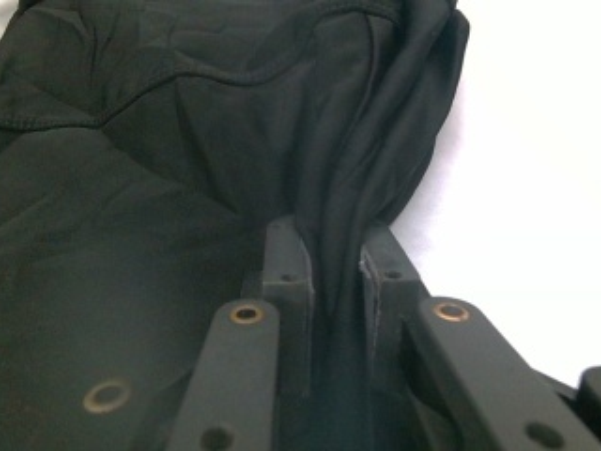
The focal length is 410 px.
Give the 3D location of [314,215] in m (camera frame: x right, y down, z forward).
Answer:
(0.003, -0.002, 0.100)

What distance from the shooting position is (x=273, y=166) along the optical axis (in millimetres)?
128

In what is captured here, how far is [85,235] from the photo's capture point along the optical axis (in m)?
0.14

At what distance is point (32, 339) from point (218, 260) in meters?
0.06

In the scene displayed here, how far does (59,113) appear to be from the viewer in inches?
7.01

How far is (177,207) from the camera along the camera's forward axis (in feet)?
0.46

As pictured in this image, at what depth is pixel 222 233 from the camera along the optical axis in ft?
0.43

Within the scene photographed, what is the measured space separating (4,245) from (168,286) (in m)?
0.07

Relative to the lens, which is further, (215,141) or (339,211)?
(215,141)

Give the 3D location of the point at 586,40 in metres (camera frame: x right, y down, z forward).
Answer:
(0.113, -0.073, 0.164)

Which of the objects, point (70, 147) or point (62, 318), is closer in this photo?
point (62, 318)

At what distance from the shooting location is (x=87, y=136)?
17.0 cm

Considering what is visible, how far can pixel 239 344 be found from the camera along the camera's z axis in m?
0.06

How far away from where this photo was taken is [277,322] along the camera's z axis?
6.8 cm

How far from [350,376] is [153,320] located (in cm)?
5.9

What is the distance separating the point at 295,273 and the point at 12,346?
97 millimetres

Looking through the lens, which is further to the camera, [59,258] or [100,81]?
[100,81]

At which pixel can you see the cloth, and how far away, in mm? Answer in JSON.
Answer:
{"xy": [124, 188], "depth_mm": 151}
